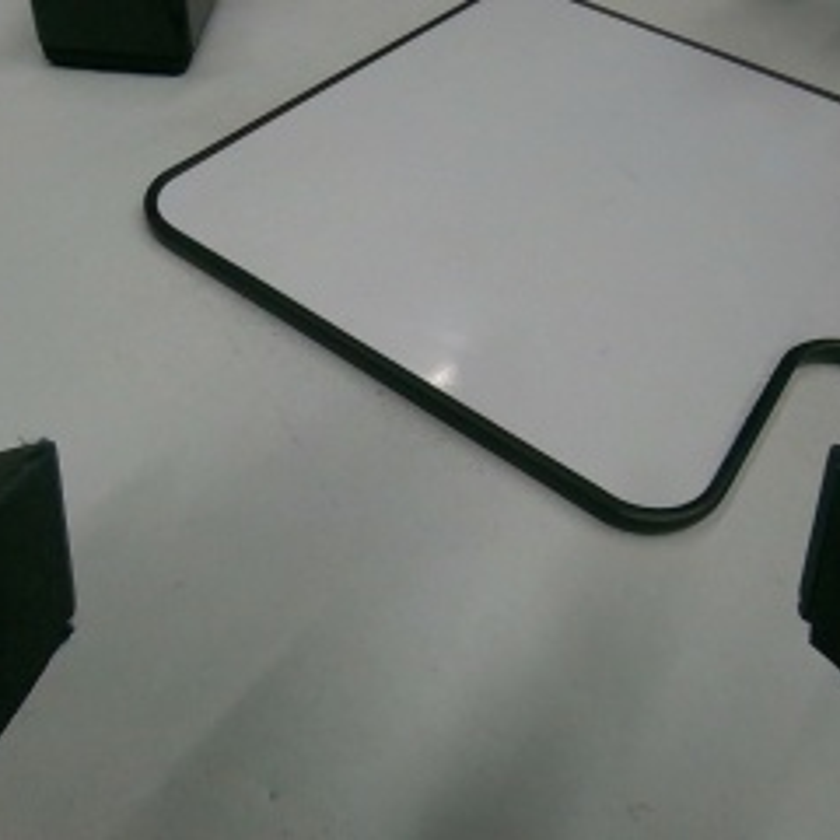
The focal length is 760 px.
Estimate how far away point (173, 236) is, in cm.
19.7
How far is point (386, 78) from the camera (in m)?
0.25
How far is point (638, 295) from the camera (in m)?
0.19
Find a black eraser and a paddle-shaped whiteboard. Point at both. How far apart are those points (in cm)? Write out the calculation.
Black eraser: at (134, 47), depth ≈ 24.2 cm
Paddle-shaped whiteboard: at (551, 215), depth ≈ 21.2 cm
Offset in the image plane ≈ 14.1 cm
Depth offset = 24.2 - 21.2 = 3.0 cm
Total distance = sqrt(offset in the image plane^2 + depth offset^2) = sqrt(14.1^2 + 3.0^2) = 14.4 cm
